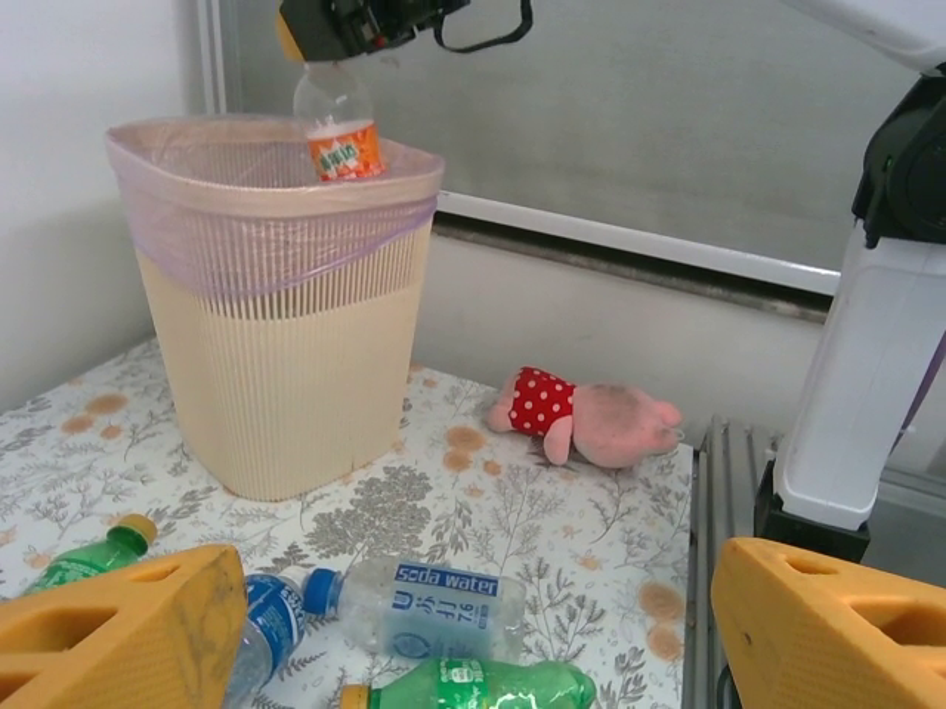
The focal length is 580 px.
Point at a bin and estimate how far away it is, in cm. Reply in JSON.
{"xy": [283, 371], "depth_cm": 47.2}
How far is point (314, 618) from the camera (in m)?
0.446
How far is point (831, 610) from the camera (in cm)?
6.7
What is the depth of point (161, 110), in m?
0.761
